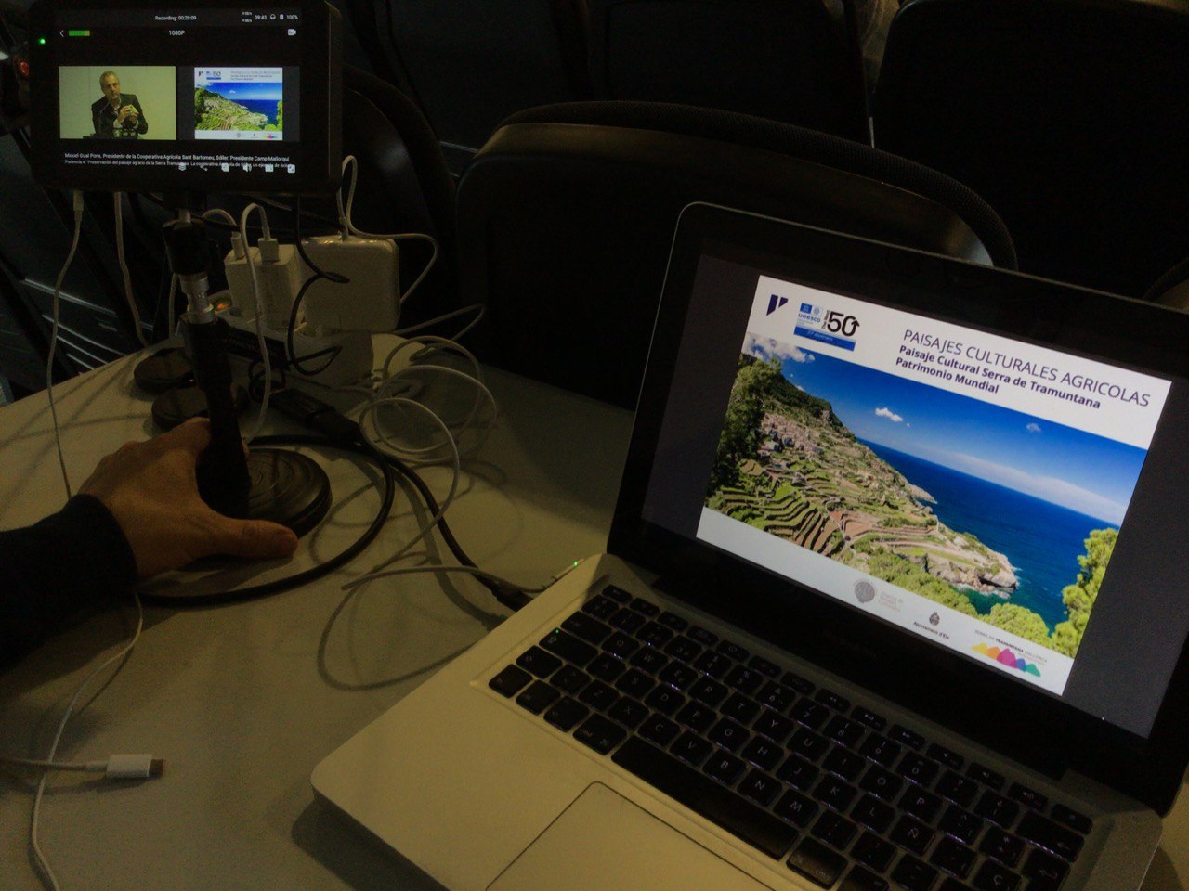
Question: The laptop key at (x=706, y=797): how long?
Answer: 9.4cm

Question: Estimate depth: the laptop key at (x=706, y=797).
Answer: 59.0cm

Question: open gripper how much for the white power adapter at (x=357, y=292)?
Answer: 7.0cm

